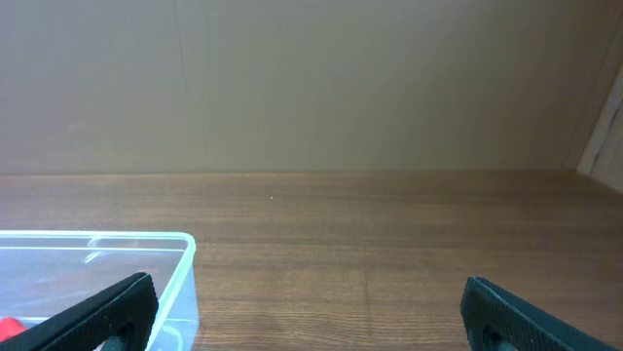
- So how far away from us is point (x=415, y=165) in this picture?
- 646 millimetres
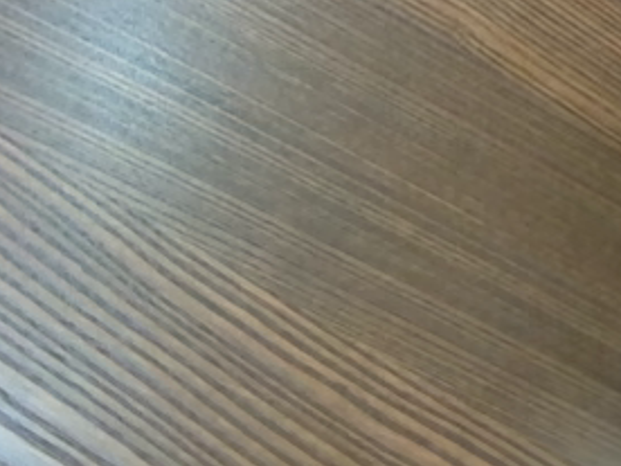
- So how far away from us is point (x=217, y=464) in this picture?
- 282 millimetres
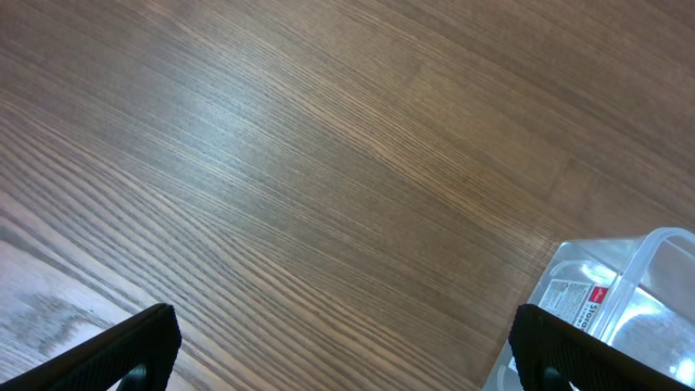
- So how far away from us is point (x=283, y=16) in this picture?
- 313 millimetres
